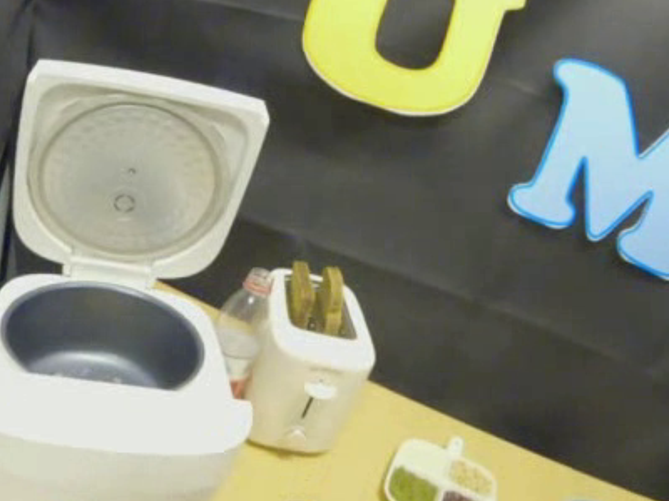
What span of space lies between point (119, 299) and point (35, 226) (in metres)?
0.14

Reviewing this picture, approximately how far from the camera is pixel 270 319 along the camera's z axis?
645mm

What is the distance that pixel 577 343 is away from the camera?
88.2 centimetres

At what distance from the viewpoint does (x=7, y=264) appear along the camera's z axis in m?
1.00

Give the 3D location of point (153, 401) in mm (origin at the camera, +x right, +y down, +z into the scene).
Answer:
(-138, 135, 382)

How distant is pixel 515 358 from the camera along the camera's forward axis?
2.984 ft

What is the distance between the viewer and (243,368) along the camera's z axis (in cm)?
64.0

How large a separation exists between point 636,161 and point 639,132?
54 mm

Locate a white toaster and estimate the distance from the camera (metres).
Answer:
(310, 381), 0.612 metres

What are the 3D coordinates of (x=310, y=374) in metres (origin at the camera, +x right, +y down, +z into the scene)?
(-0.025, 0.165, 0.610)

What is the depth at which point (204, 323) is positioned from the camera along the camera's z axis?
0.59 m

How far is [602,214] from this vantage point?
821 millimetres

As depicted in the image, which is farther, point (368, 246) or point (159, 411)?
point (368, 246)

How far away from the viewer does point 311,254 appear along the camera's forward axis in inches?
36.45

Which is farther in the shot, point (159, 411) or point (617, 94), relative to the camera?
point (617, 94)

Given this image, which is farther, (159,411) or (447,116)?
(447,116)

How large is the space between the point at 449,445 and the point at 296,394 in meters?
0.33

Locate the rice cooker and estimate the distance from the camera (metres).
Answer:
[102, 413], 0.350 metres

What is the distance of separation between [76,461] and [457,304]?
705 millimetres
